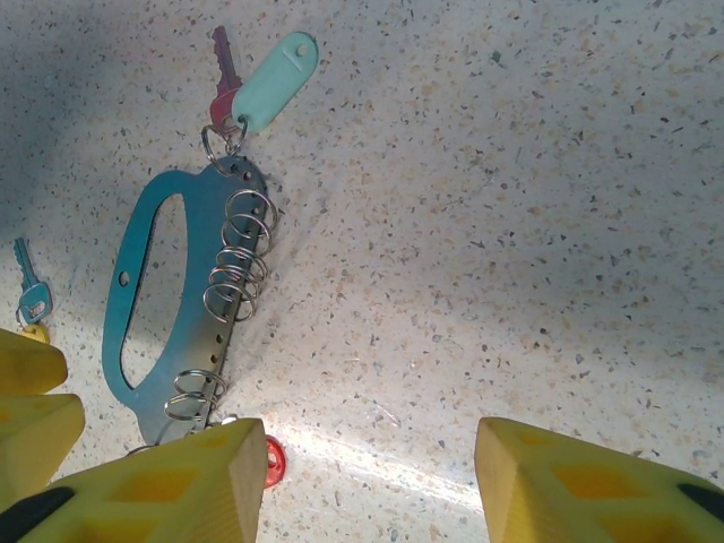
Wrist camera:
The loose key at (28, 283), left of the hand or right of it?
=> The lateral correction needed for the loose key at (28, 283) is to the left.
How far does the hand need to go straight ahead to be even with the loose key at (28, 283) (centimetres)?
=> Along the gripper's pointing direction, the loose key at (28, 283) lies ahead of the fingertips by 16.1 centimetres.
